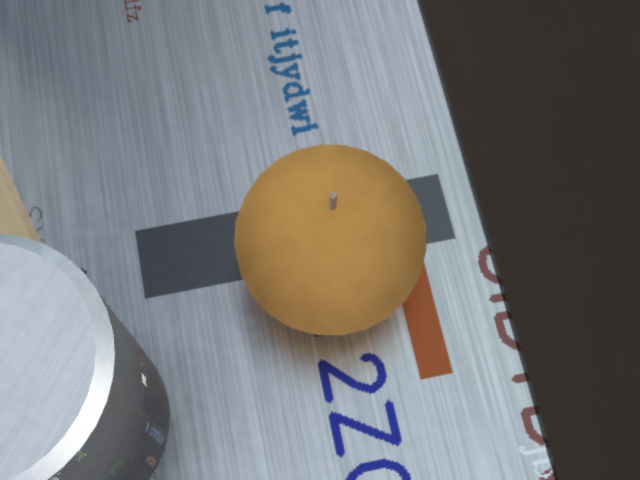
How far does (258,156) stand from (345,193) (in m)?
0.084

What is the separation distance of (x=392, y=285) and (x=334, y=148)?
0.053 m

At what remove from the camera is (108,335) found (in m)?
0.241

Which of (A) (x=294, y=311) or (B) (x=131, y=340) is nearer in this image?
(B) (x=131, y=340)

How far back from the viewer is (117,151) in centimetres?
37.7

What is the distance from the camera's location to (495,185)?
0.847 m

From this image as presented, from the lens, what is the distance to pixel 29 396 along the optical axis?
0.232 meters

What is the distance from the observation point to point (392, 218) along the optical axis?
0.305m

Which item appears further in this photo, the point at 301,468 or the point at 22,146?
the point at 22,146

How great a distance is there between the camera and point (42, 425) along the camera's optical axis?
0.753 ft

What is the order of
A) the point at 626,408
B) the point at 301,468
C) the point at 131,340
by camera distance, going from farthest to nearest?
the point at 626,408 > the point at 301,468 > the point at 131,340

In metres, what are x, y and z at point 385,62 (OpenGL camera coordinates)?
(0.028, 0.077, -0.393)

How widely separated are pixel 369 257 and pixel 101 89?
0.515 ft

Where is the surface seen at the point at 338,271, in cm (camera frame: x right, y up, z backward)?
(0.6, -1.0, -29.8)

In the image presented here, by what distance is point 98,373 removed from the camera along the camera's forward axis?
0.235 meters

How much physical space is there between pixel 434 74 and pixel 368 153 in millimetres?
86

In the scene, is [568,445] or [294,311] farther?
[568,445]

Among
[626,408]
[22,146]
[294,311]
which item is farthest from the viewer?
[626,408]

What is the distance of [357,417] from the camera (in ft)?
1.118

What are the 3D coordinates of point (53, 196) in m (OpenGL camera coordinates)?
(-0.109, 0.018, -0.370)

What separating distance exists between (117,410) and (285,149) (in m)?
0.160

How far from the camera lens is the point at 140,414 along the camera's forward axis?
0.917 feet

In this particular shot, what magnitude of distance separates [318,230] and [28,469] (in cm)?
11.9
